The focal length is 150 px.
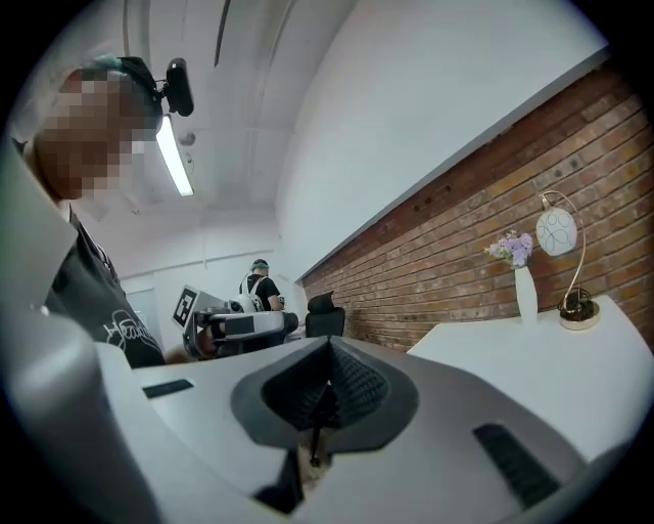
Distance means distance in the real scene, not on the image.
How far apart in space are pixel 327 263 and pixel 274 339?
159.6cm

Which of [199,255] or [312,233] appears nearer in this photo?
[312,233]

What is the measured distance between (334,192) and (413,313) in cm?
102.7

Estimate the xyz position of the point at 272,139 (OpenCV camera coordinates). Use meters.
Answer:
(-0.768, -1.674, 1.726)

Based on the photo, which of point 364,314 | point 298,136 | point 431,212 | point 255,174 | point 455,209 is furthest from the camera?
point 255,174

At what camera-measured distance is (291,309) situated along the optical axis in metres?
2.61

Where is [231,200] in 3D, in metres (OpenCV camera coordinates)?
(-1.868, -1.192, 2.579)

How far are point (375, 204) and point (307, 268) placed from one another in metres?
1.32

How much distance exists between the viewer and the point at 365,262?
3.931ft

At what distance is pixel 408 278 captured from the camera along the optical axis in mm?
868

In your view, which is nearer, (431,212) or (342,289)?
(431,212)

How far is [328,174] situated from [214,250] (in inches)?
97.05

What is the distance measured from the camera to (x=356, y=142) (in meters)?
0.84

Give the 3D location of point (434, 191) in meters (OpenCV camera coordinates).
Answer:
(0.524, -0.345, 0.635)

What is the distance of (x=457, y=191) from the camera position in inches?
21.33

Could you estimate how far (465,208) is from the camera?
0.53 meters

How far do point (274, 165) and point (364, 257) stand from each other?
2.13m

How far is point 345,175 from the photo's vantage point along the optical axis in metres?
0.99

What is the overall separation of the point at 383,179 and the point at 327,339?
2.785 ft

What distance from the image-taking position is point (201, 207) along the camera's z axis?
2.43 m

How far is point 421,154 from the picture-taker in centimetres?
52.6

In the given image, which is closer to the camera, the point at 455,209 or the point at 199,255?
the point at 455,209

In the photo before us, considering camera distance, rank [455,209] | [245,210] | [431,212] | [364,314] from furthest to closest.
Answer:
1. [245,210]
2. [364,314]
3. [431,212]
4. [455,209]
